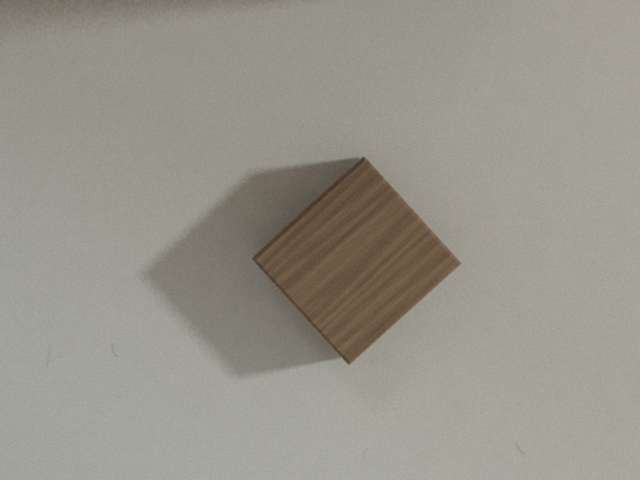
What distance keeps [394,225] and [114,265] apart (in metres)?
0.089

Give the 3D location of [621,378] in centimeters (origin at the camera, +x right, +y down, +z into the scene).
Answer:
(9.3, 4.3, 55.2)

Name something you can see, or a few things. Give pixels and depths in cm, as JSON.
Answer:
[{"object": "block", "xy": [356, 260], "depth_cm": 52.7}]

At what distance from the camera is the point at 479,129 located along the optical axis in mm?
548

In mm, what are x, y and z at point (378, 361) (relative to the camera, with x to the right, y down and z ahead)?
(18, 37, 552)

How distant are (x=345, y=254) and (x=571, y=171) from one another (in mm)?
77

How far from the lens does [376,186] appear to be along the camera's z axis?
0.526m

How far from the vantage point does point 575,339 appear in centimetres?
55.2

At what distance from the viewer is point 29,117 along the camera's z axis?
0.548m

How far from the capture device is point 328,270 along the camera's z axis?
52.7 centimetres

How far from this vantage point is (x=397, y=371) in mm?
552

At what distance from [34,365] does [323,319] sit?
9.3 cm

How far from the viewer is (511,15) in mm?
547

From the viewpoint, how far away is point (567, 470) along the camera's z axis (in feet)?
1.816

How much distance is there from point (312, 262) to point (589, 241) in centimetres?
8.8
